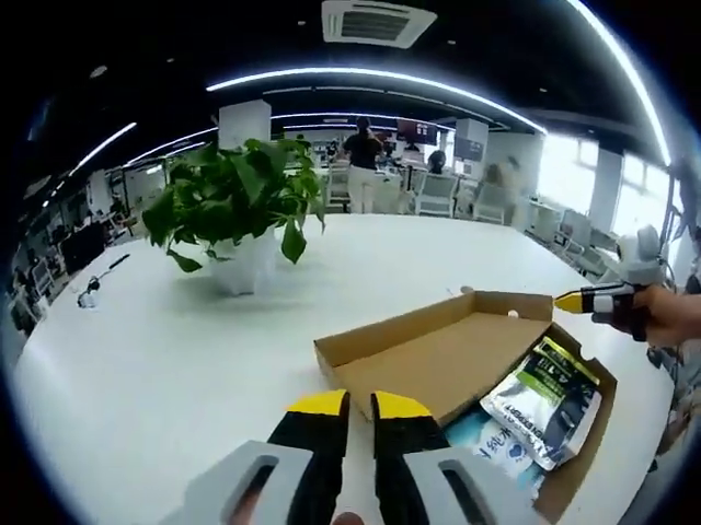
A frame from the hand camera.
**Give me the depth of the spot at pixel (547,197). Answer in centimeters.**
324.2 cm.

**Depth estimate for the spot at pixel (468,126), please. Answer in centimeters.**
392.8 cm.

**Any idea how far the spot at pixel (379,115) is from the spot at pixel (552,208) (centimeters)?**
439.4 cm.

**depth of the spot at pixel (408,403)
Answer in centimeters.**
9.2 cm.

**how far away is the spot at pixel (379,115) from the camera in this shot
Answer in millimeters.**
4518 mm.

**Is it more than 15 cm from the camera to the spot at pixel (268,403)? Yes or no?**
Yes.

